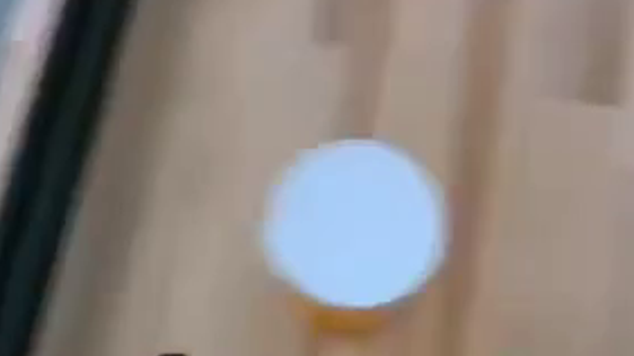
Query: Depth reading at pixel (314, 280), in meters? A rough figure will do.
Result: 0.18
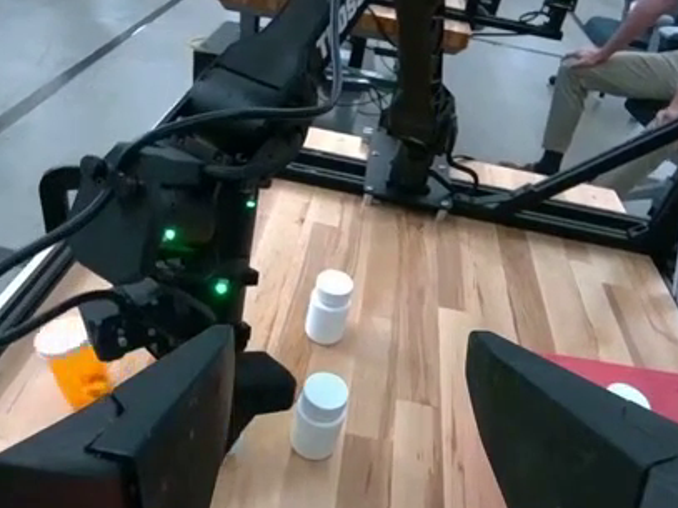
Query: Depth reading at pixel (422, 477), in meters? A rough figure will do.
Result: 0.45
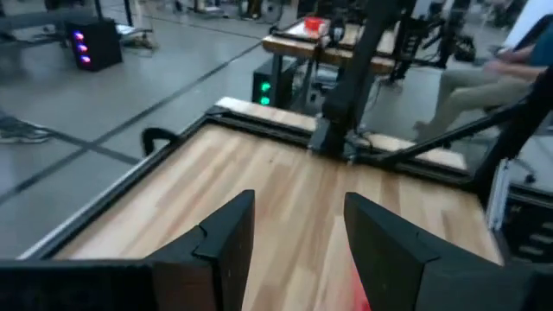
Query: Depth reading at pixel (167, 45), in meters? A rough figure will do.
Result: 4.02
